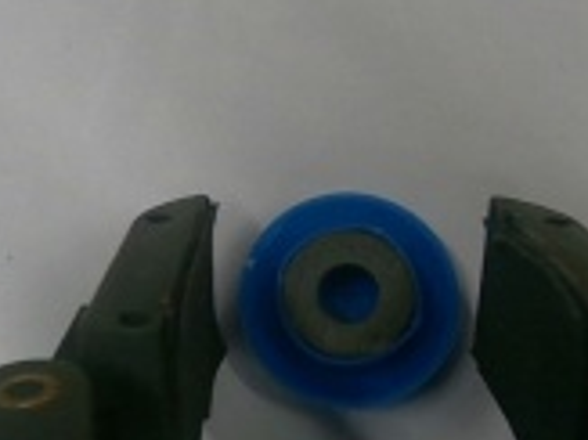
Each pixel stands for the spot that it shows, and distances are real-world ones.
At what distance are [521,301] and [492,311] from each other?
1.4cm

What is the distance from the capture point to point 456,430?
0.347ft

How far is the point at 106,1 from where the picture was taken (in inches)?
4.96

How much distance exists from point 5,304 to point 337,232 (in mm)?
48

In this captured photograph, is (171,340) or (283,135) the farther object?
(283,135)

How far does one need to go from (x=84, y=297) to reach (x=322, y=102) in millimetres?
46

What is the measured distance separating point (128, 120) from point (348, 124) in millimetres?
33

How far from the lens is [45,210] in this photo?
0.377 ft

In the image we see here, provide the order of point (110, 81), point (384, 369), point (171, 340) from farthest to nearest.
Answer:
point (110, 81), point (384, 369), point (171, 340)

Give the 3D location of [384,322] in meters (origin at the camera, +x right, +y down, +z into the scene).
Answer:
(0.012, 0.013, 0.102)

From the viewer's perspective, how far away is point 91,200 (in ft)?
0.38

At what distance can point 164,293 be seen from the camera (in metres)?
0.08

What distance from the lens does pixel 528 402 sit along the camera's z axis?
0.273 feet

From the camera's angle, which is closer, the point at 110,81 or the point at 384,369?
the point at 384,369

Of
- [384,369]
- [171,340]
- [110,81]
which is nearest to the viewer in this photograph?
[171,340]

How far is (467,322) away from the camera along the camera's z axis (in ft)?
0.36

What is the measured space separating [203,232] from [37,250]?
3.1 cm

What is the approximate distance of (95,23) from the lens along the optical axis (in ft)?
0.41

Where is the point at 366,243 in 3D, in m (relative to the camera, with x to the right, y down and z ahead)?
(0.010, 0.003, 0.105)

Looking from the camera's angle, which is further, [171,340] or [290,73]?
[290,73]

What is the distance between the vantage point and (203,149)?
0.387 ft

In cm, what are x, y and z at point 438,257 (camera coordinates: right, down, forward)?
(1.9, 0.5, 10.5)
